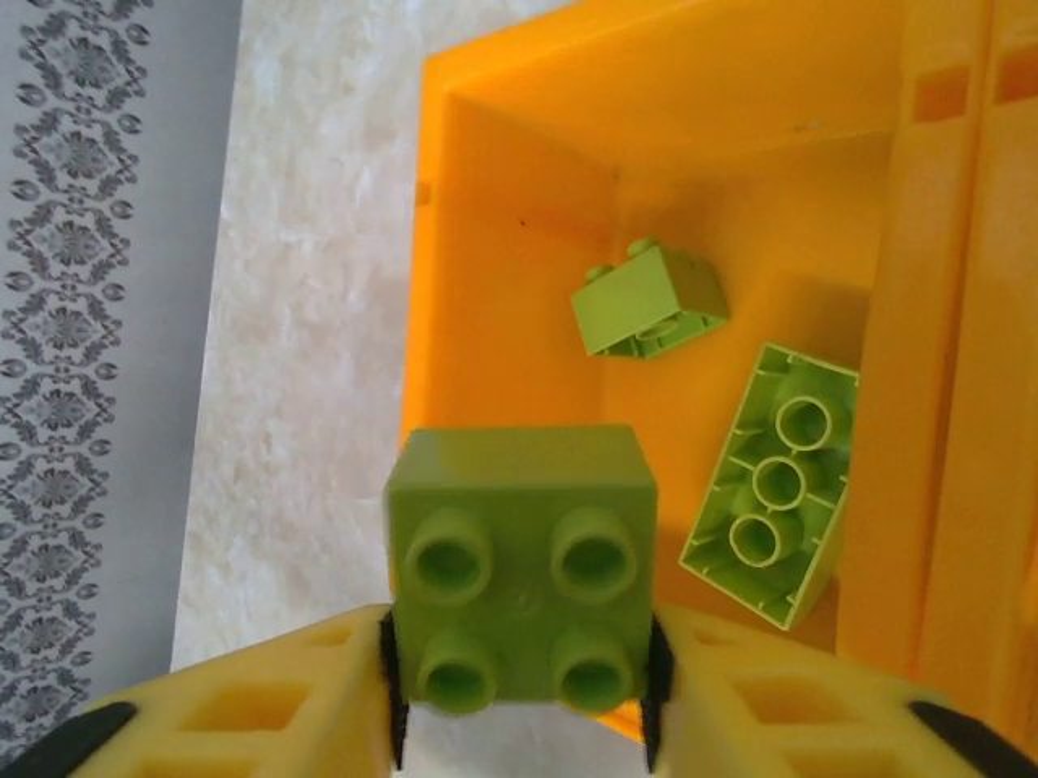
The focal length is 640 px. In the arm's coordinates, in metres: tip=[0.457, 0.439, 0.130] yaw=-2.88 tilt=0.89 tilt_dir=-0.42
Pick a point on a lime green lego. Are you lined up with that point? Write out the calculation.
Lime green lego: at (521, 530)
Going straight down, the gripper lands at: (523, 636)
Offset right in the picture: about 0.013 m
Offset up in the picture: about 0.018 m
Picture right, in the arm's axes = (cos(yaw), sin(yaw)) = (cos(-2.88), sin(-2.88)) = (-0.966, -0.259)
Picture up, in the arm's axes = (-sin(yaw), cos(yaw)) = (0.259, -0.966)
Move = offset right * picture right + offset up * picture up = 0.013 * (-0.966, -0.259) + 0.018 * (0.259, -0.966) = (-0.008, -0.021) m
Target = tip + move = (0.457, 0.439) + (-0.008, -0.021) = (0.449, 0.418) m
Length of the move = sqrt((-0.008)^2 + (-0.021)^2) = 0.022 m
Lined up (within 0.02 m)? 0.022 >= 0.02, so no
